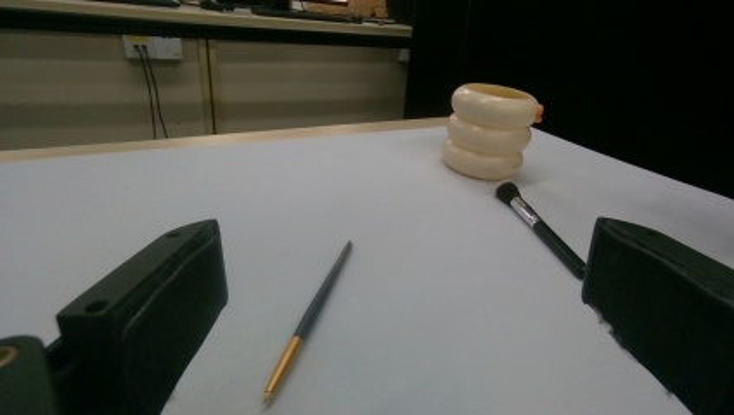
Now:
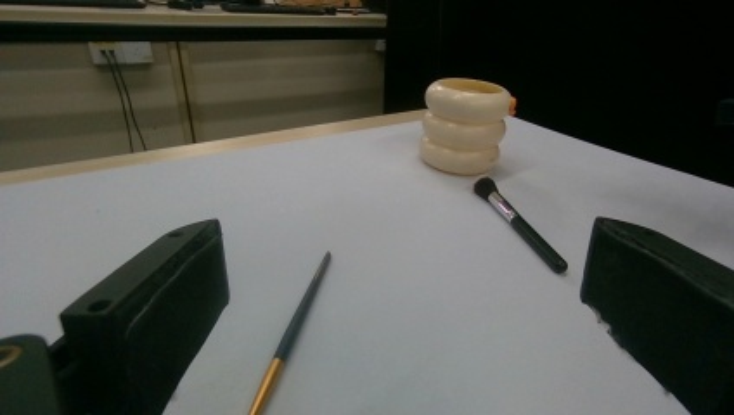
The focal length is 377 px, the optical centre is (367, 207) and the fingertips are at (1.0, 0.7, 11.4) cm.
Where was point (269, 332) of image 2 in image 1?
[285, 316]
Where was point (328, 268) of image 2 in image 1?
[348, 257]
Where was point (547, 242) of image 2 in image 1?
[570, 248]
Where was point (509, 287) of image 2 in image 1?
[530, 289]
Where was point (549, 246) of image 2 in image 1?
[572, 251]
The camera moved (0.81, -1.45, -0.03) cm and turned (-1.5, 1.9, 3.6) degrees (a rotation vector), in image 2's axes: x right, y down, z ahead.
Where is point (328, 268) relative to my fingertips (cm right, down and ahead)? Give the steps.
In image 1: (348, 257)
Lens distortion: small
Corrected for the turn = (348, 257) rotated by (1.5, -1.9, -3.6) degrees = (338, 249)
Disparity in y = 249 − 268 = -19 px
Pixels from centre = 249 − 207 = 42 px
Depth = (focal length × move down − pixels from centre × move ahead) / disparity = (377 × (-1.45) − 42 × (-0.03)) / (-19) = (-546.65 − (-1.26)) / (-19) = -545.39 / (-19) = 28.7 cm
Right of the camera = (x − centre x) × depth / focal length = (328 − 367) × 28.7 / 377 = -3.0 cm
Down from the camera = (y − centre y) × depth / focal length = (268 − 207) × 28.7 / 377 = 4.6 cm
Offset = (right, down, depth) − fingertips = (-3.0, 4.6, 28.7) − (1.0, 0.7, 11.4) = (-4.0, 3.9, 17.3) cm
Is that point where the fingertips would close? no
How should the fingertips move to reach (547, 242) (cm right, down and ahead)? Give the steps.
In image 1: (570, 248)
Lens distortion: small
Corrected for the turn = (570, 248) rotated by (1.5, -1.9, -3.6) degrees = (556, 225)
Disparity in y = 225 − 242 = -17 px
Pixels from centre = 225 − 207 = 18 px
Depth = (focal length × move down − pixels from centre × move ahead) / disparity = (377 × (-1.45) − 18 × (-0.03)) / (-17) = (-546.65 − (-0.54)) / (-17) = -546.11 / (-17) = 32.1 cm
Right of the camera ≈ 15.5 cm
Down from the camera ≈ 3.0 cm
Offset = (right, down, depth) − fingertips = (15.5, 3.0, 32.1) − (1.0, 0.7, 11.4) = (14.5, 2.3, 20.7) cm
Is that point where the fingertips would close? no
